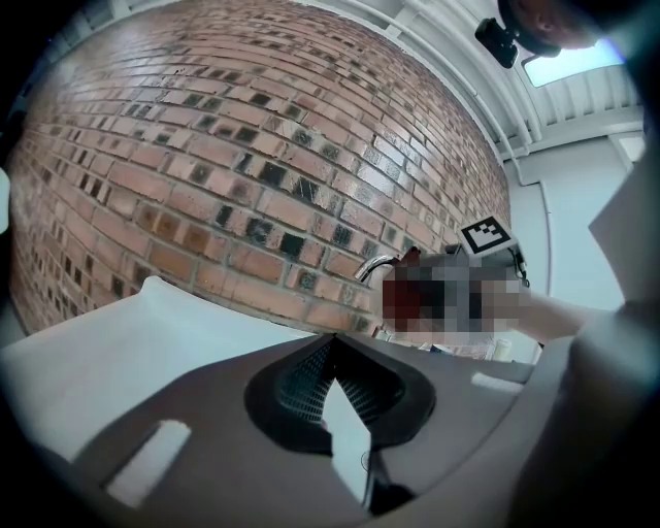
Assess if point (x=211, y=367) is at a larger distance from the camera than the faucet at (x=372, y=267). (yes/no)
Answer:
no
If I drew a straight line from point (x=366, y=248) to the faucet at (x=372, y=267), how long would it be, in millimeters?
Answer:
The distance is about 109 millimetres.
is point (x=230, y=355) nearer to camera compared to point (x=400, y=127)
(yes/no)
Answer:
yes
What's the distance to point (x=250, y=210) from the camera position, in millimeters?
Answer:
Close to 281 millimetres.
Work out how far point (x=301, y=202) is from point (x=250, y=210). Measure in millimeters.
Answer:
approx 107 millimetres
